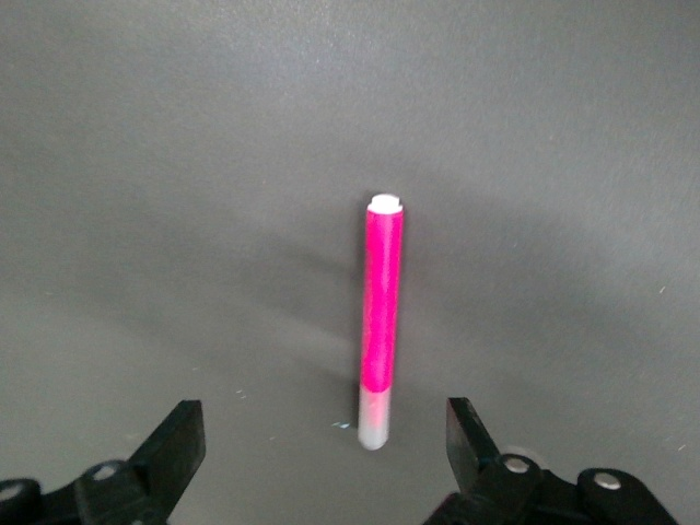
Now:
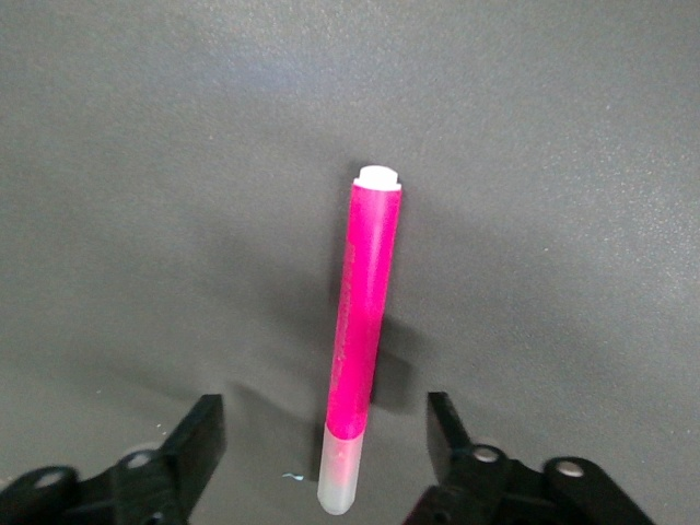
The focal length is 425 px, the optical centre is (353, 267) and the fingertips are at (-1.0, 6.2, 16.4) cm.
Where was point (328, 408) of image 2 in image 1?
[361, 369]
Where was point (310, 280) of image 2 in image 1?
[335, 261]
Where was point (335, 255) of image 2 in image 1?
[355, 240]
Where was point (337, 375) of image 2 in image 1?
[366, 346]
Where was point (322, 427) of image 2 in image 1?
[357, 382]
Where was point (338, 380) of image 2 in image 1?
[367, 349]
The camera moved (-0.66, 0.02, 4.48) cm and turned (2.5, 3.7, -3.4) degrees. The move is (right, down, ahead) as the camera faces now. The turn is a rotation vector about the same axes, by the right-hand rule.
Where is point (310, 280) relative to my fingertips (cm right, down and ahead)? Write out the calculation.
Same point in image 1: (335, 261)
Lens distortion: small
Corrected for the turn = (335, 261) rotated by (-2.5, -3.7, 3.4) degrees = (307, 278)
Parallax in x = 307 - 310 = -3 px, too small to triangulate
Estimated depth ≈ 15.0 cm
Right of the camera = (x - centre x) * depth / focal length = (310 - 353) * 15.0 / 425 = -1.5 cm
Down from the camera = (y - centre y) * depth / focal length = (280 - 267) * 15.0 / 425 = 0.5 cm
From the fingertips = (right, down, depth) - fingertips = (-1.5, 0.5, 15.0) - (-1.0, 6.2, 16.4) = (-0.5, -5.7, -1.4) cm
Between the fingers? no
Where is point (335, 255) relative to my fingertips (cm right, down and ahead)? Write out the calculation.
Same point in image 1: (355, 240)
Lens distortion: small
Corrected for the turn = (355, 240) rotated by (-2.5, -3.7, 3.4) degrees = (329, 258)
Parallax in x = 329 - 335 = -6 px, too small to triangulate
Estimated depth ≈ 14.6 cm
Right of the camera = (x - centre x) * depth / focal length = (335 - 353) * 14.6 / 425 = -0.6 cm
Down from the camera = (y - centre y) * depth / focal length = (255 - 267) * 14.6 / 425 = -0.4 cm
From the fingertips = (right, down, depth) - fingertips = (-0.6, -0.4, 14.6) - (-1.0, 6.2, 16.4) = (0.4, -6.6, -1.8) cm
Between the fingers? no
